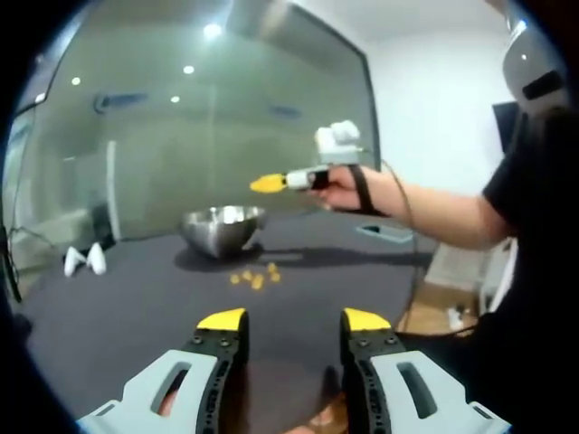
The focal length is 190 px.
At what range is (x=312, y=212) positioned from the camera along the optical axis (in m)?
0.889

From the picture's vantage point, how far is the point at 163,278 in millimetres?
273

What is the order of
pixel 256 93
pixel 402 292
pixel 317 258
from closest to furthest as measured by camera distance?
pixel 402 292 → pixel 317 258 → pixel 256 93

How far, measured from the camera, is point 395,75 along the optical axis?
1184 mm

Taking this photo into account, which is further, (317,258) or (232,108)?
(232,108)

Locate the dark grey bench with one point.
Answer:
(118, 307)

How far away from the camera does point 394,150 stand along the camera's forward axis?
4.667 ft

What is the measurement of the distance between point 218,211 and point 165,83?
59.5 centimetres

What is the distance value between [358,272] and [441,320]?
4.141 feet

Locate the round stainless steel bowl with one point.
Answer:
(223,228)

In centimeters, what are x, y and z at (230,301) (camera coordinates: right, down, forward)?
(-8.7, 10.9, 22.9)

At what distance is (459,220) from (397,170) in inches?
56.45

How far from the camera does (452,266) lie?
114.0cm

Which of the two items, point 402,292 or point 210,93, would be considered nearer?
point 402,292

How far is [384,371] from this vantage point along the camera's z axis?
46mm

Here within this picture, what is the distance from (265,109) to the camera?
79.3cm

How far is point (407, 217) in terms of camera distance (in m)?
0.283

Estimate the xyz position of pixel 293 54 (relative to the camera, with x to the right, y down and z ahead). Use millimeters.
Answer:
(-12, -972, 818)

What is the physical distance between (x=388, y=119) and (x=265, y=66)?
1171 millimetres
